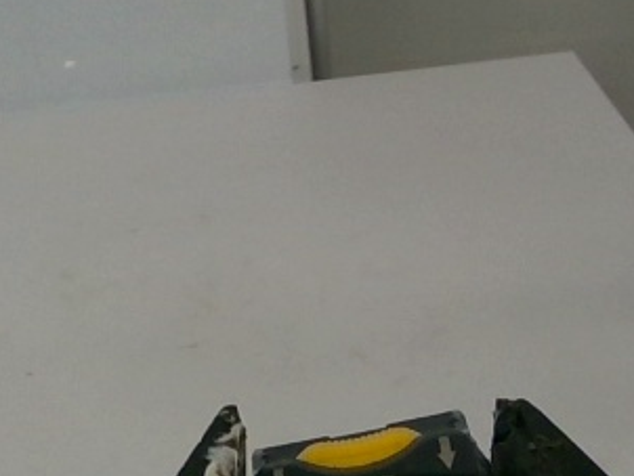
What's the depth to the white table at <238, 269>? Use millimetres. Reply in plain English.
The camera is 599 millimeters from the white table at <238, 269>.

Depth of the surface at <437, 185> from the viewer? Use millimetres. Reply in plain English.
It's 659 millimeters away.

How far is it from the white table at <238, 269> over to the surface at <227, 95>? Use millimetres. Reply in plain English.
About 251 millimeters apart.

